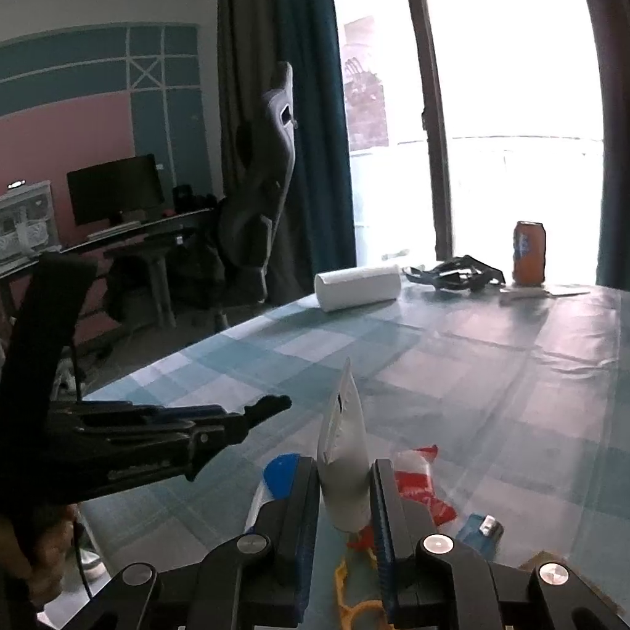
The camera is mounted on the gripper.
To grasp the white roll near (360, 284), what opening width is needed? Reply in plain English.
=> About 2.2 in across.
Work out how long the white roll near (360, 284) is. Reply in plain English.
=> Best guess, 5.0 in.
The monitor or the orange can: which one is nearer the camera? Reply in plain English.
=> The orange can is closer to the camera.
Tell me the distance from the viewpoint to the white roll near (360, 284). Reply in plain English.
=> 21.1 in, roughly.
